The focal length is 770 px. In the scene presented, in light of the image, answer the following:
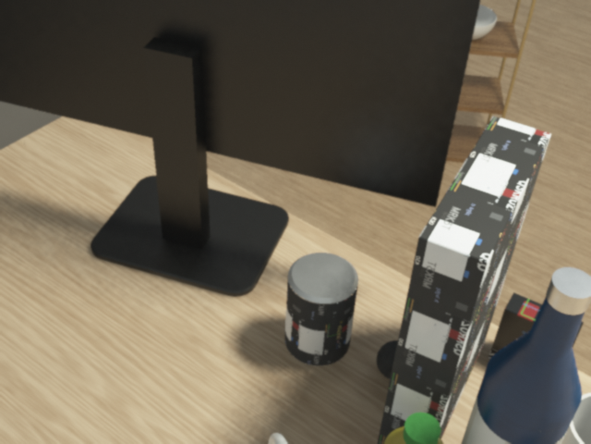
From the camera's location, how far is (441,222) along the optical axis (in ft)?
1.96

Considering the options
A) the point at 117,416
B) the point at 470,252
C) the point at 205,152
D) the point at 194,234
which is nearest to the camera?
the point at 470,252

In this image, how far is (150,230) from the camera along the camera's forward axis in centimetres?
99.0

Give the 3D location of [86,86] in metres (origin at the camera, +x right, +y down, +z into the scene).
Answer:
(-0.242, -0.157, 0.896)

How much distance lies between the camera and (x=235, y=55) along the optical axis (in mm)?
801

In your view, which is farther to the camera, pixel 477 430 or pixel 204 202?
pixel 204 202

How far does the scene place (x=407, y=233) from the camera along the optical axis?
91.18 inches

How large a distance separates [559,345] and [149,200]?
24.44 inches

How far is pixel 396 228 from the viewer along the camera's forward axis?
91.71 inches

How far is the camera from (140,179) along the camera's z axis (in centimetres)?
106.5

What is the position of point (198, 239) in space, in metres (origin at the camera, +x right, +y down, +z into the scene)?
(-0.121, 0.021, 0.959)

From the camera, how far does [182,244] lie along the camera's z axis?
0.97 meters

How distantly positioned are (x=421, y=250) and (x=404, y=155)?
240 mm

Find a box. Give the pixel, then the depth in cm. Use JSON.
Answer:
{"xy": [462, 274], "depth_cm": 58.4}

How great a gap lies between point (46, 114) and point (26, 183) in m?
0.14

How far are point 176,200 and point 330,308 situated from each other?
25.4cm

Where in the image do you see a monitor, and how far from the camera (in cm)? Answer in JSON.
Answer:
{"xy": [245, 103], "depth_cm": 83.6}

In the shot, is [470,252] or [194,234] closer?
[470,252]

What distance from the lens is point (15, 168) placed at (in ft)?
3.57
